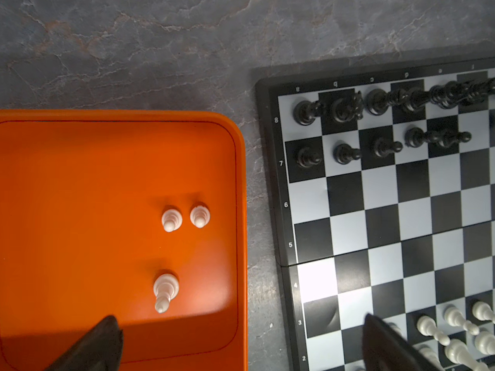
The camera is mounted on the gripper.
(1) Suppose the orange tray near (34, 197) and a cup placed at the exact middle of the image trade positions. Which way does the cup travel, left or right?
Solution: left
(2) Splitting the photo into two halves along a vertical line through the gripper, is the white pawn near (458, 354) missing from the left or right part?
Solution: left
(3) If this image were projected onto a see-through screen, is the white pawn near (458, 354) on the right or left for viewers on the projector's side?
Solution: right
